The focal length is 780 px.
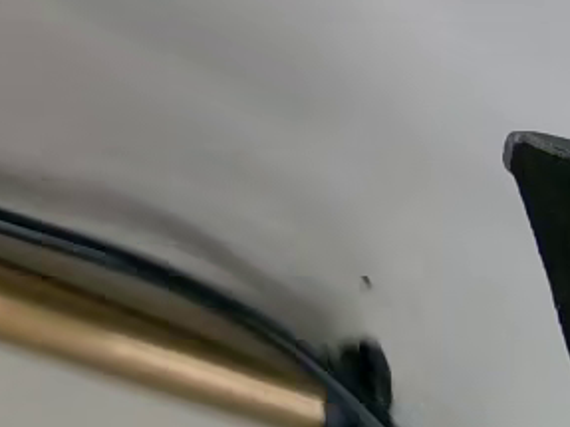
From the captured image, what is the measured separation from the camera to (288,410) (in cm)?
20.6

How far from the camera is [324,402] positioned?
0.208 meters

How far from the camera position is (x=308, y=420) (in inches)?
8.17

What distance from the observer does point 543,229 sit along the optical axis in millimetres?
101
